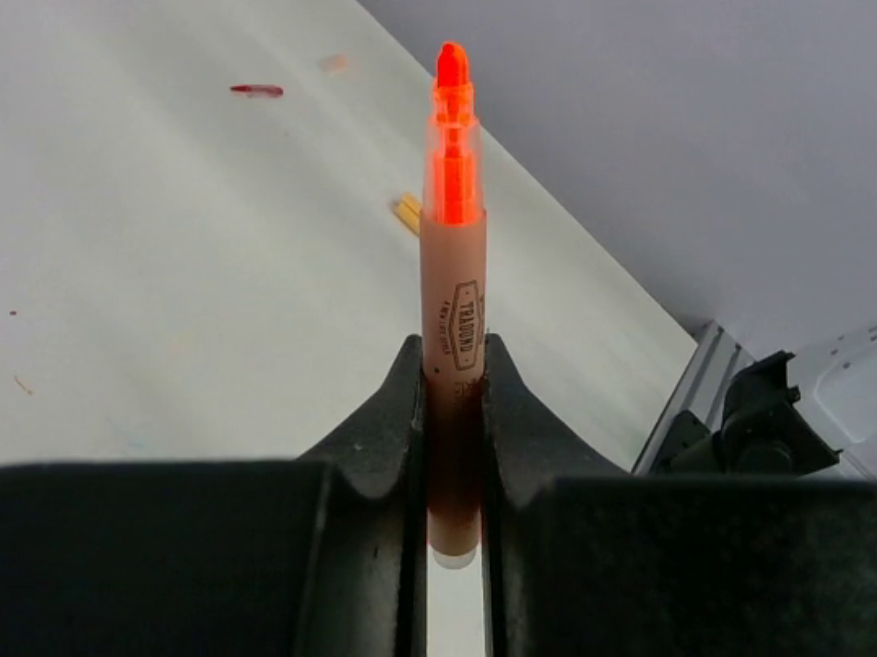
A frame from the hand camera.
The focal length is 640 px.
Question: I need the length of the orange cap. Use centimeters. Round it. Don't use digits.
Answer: three centimetres

